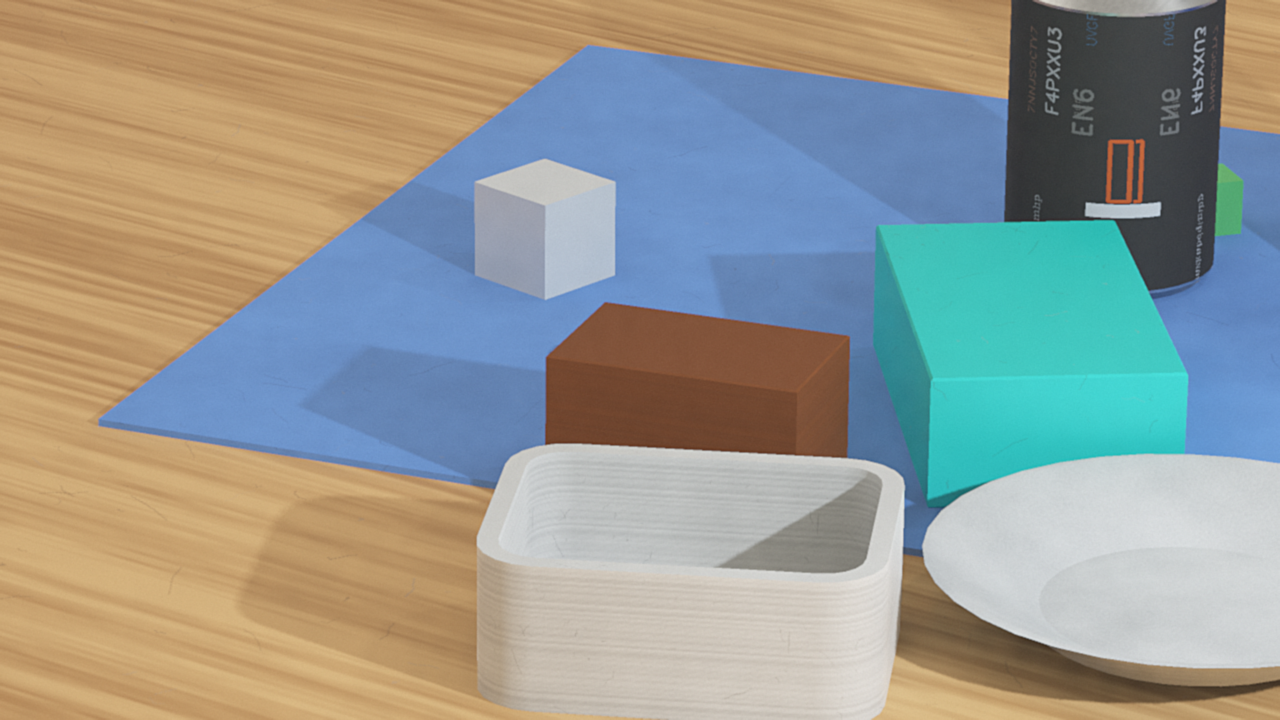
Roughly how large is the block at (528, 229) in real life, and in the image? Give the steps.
Physical size ~ 4.9 cm
Edges: (475, 229), (614, 229)
Size in pixels = 614 - 475 = 139 px
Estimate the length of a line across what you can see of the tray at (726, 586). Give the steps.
Physical size ~ 12.5 cm
Edges: (477, 573), (900, 596)
Size in pixels = sqrt((900 - 477)**2 + (596 - 573)**2) = 424 px
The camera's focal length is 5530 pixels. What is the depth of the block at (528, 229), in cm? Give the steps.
Distance = focal length * physical size / size in pixels = 5530 * 4.9 / 139 = 194.9 cm
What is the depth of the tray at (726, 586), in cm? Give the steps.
Distance = focal length * physical size / size in pixels = 5530 * 12.5 / 424 = 163.0 cm
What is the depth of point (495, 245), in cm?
192.7
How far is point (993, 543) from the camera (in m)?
1.686
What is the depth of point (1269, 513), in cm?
171.2
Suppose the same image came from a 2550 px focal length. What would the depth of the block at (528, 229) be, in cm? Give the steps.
Distance = focal length * physical size / size in pixels = 2550 * 4.9 / 139 = 89.9 cm
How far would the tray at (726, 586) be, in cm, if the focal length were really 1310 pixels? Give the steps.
Distance = focal length * physical size / size in pixels = 1310 * 12.5 / 424 = 38.6 cm
